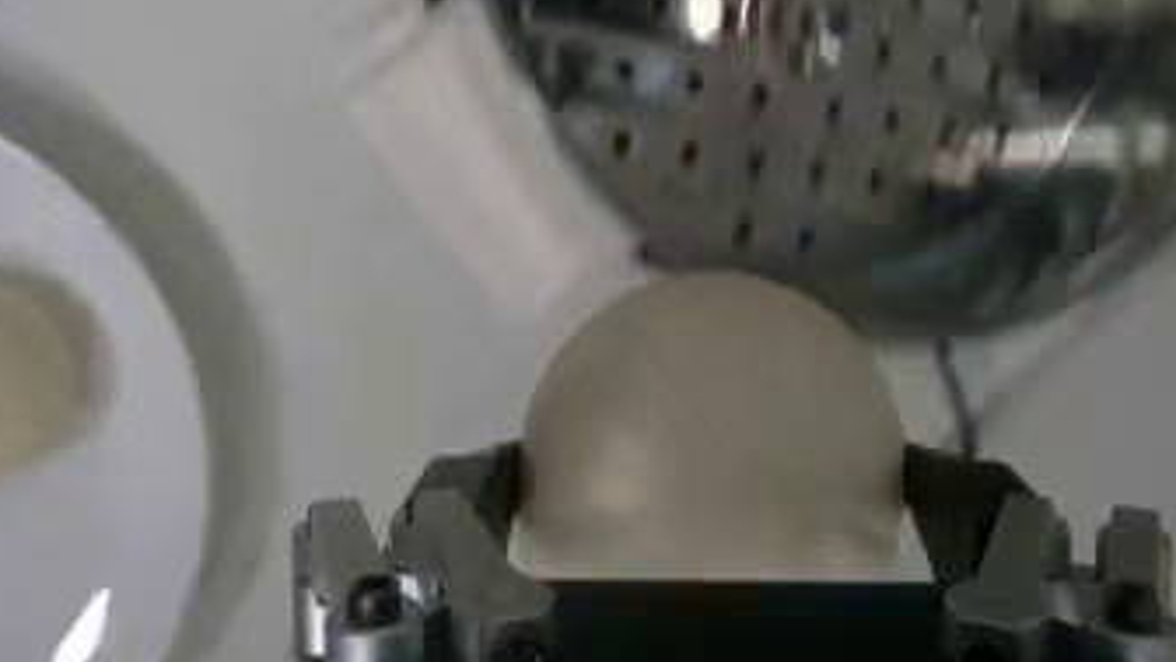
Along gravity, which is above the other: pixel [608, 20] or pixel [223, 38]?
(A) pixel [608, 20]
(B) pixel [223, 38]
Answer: (A)
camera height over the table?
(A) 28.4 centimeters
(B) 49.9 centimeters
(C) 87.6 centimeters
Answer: (B)
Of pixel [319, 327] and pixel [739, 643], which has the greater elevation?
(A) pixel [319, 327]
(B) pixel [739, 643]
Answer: (B)
